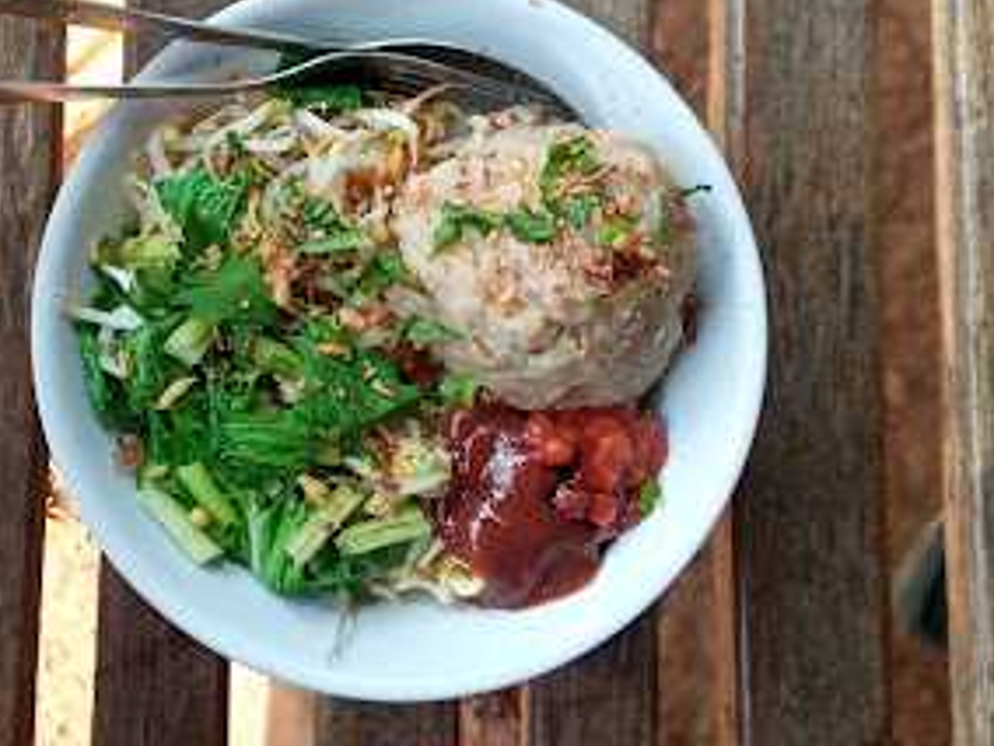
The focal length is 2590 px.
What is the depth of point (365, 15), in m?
0.597
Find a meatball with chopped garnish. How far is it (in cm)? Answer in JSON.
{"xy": [551, 260], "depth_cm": 55.1}
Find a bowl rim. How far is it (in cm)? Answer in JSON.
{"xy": [250, 646], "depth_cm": 58.2}
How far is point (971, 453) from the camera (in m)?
0.567
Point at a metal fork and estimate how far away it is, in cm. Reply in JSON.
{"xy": [106, 15], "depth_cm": 58.7}
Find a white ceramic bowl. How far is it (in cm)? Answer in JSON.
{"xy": [684, 394], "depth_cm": 58.6}
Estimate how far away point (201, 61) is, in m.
0.601
